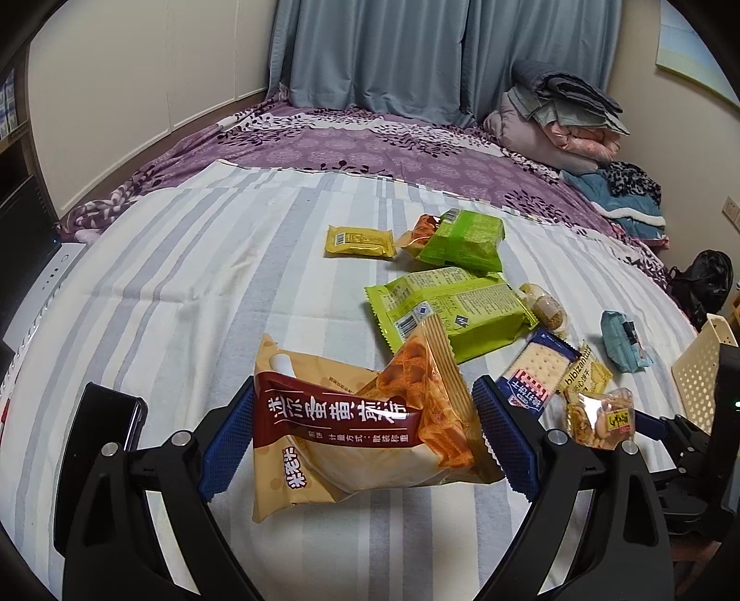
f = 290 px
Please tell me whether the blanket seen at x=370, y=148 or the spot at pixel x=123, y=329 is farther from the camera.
blanket seen at x=370, y=148
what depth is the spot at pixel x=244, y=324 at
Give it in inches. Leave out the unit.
8.6
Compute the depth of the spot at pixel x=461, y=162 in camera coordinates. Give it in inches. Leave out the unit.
32.0
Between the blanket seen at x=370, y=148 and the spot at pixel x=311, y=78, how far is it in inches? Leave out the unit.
28.0
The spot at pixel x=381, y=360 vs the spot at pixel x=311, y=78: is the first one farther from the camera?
no
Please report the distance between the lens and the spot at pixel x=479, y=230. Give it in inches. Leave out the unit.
9.3
